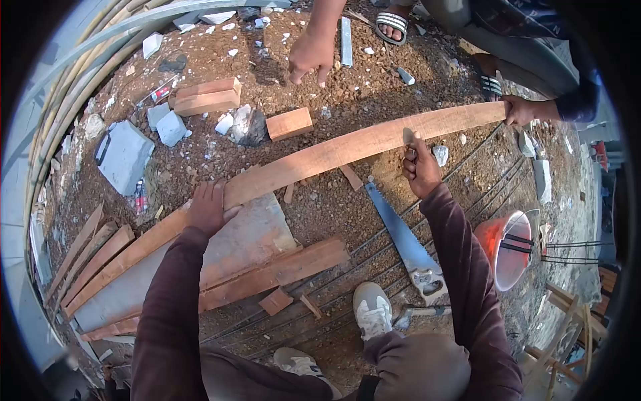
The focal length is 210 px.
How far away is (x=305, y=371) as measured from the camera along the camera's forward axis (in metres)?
0.487

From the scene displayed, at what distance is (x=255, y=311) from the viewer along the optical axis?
1.796ft

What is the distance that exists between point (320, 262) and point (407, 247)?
25.2cm

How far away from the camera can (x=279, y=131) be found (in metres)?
0.465

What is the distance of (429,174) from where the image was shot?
1.164ft

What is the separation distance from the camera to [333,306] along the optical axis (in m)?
0.545

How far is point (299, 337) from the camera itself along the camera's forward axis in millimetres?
556

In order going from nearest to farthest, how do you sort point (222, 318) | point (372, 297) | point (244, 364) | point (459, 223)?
point (459, 223), point (244, 364), point (372, 297), point (222, 318)

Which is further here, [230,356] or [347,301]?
[347,301]

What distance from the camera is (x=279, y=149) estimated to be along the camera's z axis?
513mm

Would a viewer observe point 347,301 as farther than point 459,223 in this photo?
Yes

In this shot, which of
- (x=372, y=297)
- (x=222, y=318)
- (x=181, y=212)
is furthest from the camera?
(x=222, y=318)

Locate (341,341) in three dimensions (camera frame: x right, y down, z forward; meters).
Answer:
(0.082, 0.396, 0.558)

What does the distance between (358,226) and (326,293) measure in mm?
206

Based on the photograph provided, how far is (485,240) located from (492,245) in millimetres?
32

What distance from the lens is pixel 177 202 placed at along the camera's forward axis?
1.738ft

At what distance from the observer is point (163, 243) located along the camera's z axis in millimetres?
444

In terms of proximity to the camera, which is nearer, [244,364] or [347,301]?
[244,364]

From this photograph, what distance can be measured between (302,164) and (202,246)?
0.265m

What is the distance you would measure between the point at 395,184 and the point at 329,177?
18.2 cm

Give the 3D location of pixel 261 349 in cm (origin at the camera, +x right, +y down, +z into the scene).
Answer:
(-18.2, 44.7, 56.5)

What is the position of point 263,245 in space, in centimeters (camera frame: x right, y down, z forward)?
(-13.7, 7.7, 52.3)

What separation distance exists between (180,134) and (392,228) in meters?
0.670
